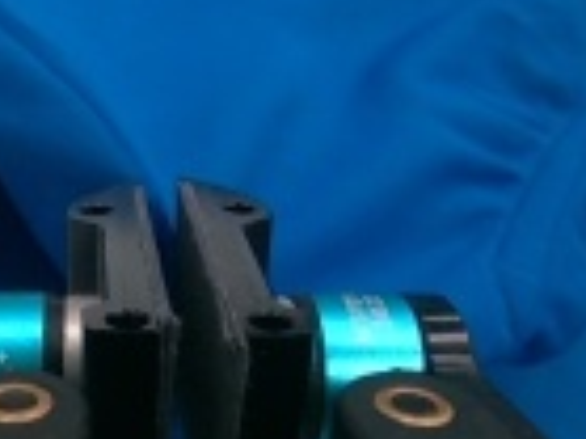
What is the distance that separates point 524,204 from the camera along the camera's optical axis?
0.740 ft

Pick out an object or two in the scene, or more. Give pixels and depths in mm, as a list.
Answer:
- shirt (364,18): 240 mm

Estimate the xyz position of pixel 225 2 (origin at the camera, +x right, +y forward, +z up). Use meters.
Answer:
(-0.017, 0.224, 0.052)

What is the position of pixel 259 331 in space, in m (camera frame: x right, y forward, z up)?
(-0.003, 0.085, -0.010)

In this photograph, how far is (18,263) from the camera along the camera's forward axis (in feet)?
0.55

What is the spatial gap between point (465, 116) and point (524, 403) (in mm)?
67

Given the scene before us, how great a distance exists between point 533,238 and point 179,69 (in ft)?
0.28

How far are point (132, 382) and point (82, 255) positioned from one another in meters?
0.03

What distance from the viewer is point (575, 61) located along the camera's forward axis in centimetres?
26.2

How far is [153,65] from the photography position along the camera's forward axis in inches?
7.91

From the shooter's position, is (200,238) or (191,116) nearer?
(200,238)

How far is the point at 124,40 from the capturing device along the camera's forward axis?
201 mm

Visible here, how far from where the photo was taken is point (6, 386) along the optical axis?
0.07 m

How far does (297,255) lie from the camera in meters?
0.19

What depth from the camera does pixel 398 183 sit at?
0.691 ft

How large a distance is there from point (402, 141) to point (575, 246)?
4.5 cm
